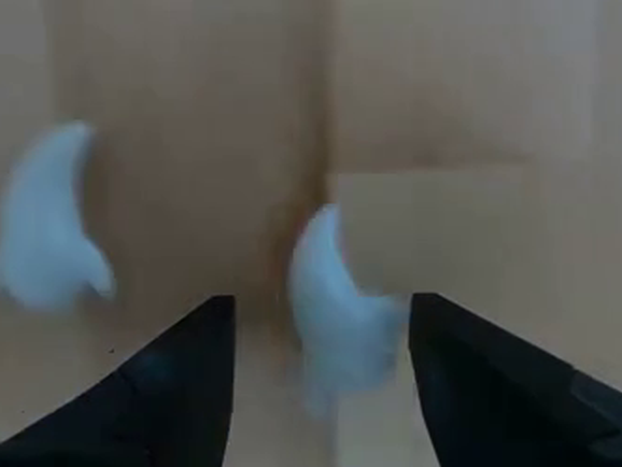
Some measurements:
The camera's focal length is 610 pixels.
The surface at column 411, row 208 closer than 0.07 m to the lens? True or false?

False

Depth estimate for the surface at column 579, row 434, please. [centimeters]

Depth: 6.4 cm.

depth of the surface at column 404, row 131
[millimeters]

101 mm, roughly.

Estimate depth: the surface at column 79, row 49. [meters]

Roughly 0.093 m from the viewpoint.

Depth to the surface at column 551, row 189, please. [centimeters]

Looks like 10.6 cm.

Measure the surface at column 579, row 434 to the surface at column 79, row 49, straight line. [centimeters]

They're about 8.6 cm apart.

